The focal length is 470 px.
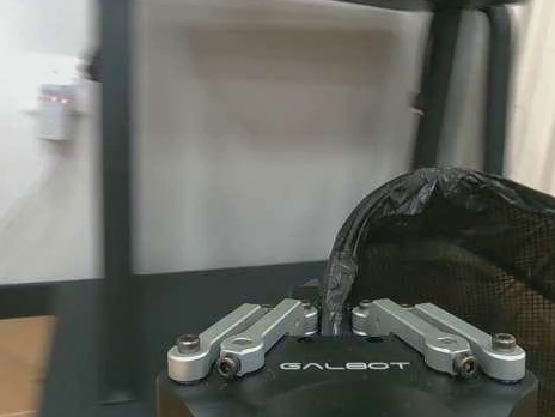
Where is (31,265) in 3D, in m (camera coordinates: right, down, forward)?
(-0.410, 0.094, 0.813)

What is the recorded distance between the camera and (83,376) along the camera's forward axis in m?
0.580

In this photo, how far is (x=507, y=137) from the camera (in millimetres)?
669

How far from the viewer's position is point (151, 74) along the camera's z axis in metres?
0.758

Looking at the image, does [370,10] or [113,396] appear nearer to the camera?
[113,396]

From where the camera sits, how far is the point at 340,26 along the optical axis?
81.3cm

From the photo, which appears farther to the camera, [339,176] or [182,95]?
[339,176]

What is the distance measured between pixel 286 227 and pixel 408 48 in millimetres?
413

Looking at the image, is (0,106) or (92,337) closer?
(92,337)

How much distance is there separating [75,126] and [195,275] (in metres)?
0.311

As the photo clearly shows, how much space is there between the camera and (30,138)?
74.5cm

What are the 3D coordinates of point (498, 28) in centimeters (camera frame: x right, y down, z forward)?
(31.3, -25.5, 63.5)

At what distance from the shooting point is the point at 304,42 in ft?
2.640

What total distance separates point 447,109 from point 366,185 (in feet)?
0.735

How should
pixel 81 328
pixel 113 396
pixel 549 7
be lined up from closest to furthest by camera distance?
pixel 113 396, pixel 81 328, pixel 549 7

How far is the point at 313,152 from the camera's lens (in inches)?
34.73

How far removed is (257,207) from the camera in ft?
2.915

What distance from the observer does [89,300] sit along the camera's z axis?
2.403ft

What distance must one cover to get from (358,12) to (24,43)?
53.7cm

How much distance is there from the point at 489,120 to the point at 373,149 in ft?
0.935

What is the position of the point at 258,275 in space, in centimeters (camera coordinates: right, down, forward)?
(-3.2, 11.8, 85.4)

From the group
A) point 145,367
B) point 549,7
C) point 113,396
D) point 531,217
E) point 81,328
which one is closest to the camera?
point 531,217

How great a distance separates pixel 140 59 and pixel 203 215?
0.940 feet
